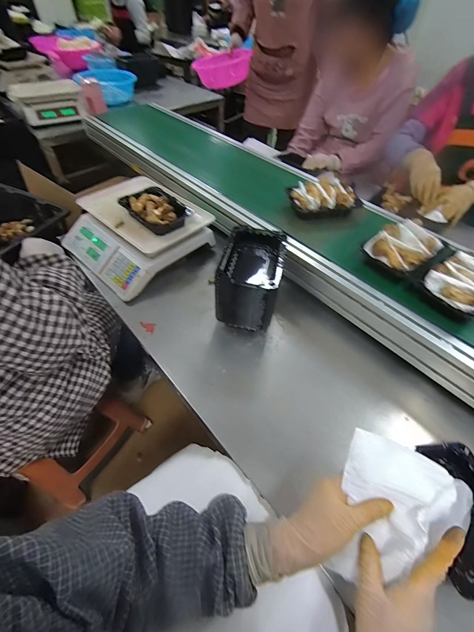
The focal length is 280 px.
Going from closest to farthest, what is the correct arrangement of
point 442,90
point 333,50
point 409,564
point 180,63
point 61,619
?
point 61,619, point 409,564, point 442,90, point 333,50, point 180,63

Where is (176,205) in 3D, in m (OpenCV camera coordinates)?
(-0.163, -0.296, 0.759)

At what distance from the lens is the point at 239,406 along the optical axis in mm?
579

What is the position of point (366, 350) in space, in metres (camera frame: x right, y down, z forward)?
(0.303, 0.081, 0.663)

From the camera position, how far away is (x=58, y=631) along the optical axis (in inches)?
8.00

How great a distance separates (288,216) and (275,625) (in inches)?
31.73

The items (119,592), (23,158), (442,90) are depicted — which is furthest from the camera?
(23,158)

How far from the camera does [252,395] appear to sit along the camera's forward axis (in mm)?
587

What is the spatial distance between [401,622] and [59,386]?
59.9 cm

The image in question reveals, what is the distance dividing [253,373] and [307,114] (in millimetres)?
1494

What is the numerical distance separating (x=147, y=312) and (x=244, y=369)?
11.20 inches

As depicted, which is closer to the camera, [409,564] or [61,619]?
[61,619]

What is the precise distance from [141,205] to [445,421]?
2.800 ft

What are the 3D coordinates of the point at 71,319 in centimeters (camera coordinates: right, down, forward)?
(-26.9, 0.6, 45.9)

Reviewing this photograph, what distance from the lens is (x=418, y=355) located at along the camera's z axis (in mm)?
584

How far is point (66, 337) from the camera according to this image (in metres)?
0.457

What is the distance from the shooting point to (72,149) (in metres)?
1.373

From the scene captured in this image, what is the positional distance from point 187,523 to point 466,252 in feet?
2.418

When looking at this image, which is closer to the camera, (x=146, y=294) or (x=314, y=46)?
(x=146, y=294)

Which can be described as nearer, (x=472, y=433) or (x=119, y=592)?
(x=119, y=592)

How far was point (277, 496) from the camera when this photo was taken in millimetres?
475

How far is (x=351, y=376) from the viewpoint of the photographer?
658 mm

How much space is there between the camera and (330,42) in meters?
1.477
